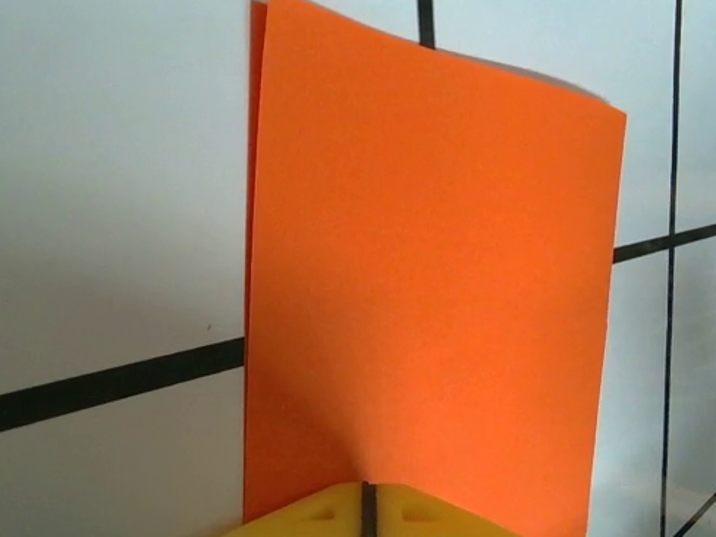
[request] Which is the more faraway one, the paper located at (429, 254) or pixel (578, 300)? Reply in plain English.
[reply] As for the paper located at (429, 254) and pixel (578, 300), the farther away is pixel (578, 300).
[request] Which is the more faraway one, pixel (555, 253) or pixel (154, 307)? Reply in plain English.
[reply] As for pixel (555, 253) and pixel (154, 307), the farther away is pixel (555, 253).
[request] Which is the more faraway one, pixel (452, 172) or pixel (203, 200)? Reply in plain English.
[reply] As for pixel (452, 172) and pixel (203, 200), the farther away is pixel (452, 172).
